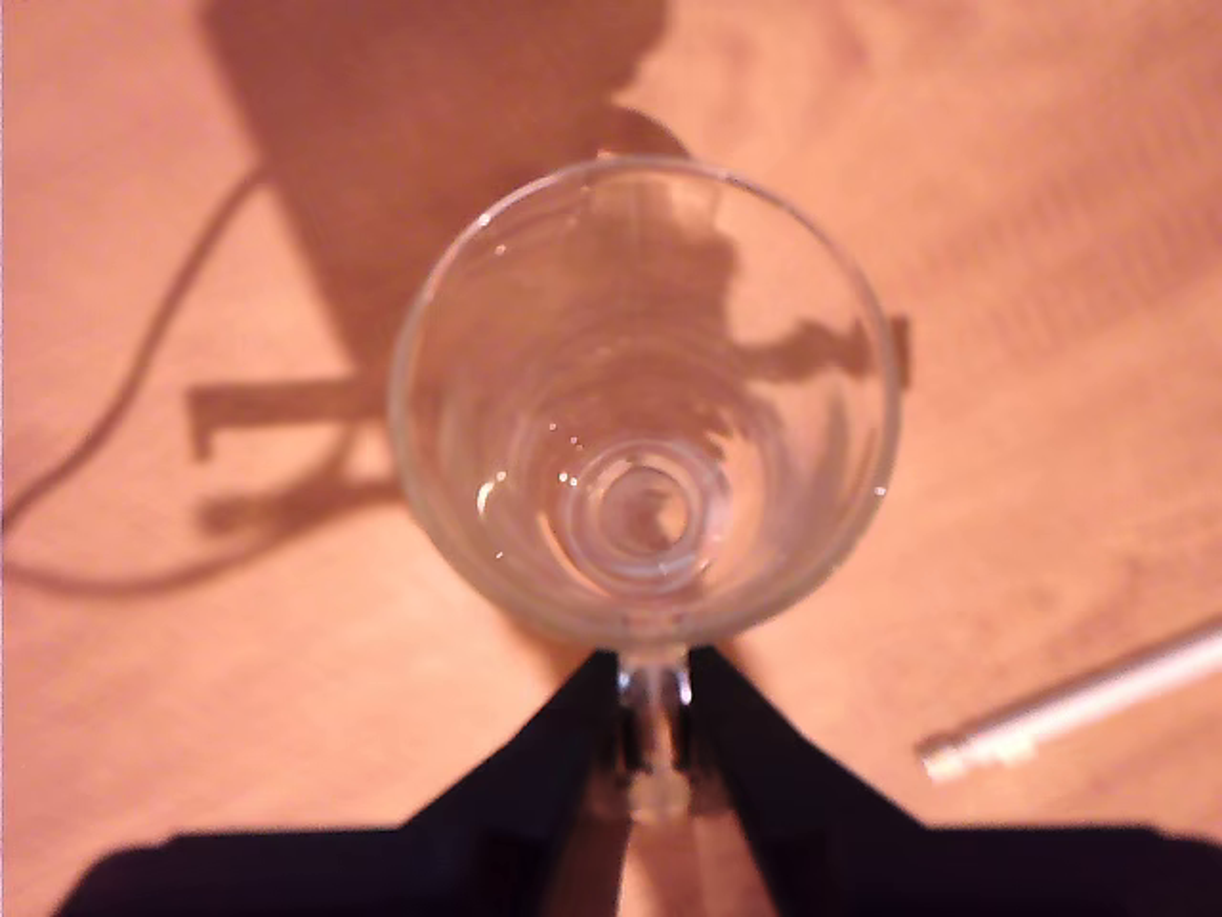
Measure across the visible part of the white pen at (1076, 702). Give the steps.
Real size ~ 1.4 cm
Edge pixels: (1067, 680), (1085, 724)
Apparent size = sqrt((1085 - 1067)**2 + (724 - 680)**2) = 48 px
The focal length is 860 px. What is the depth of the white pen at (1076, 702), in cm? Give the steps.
Depth = focal length * real size / apparent size = 860 * 1.4 / 48 = 25.1 cm
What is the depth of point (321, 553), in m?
0.24
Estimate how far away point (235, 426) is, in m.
0.23
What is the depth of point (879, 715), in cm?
25.2
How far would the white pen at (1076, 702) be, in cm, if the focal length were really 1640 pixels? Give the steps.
Depth = focal length * real size / apparent size = 1640 * 1.4 / 48 = 47.8 cm
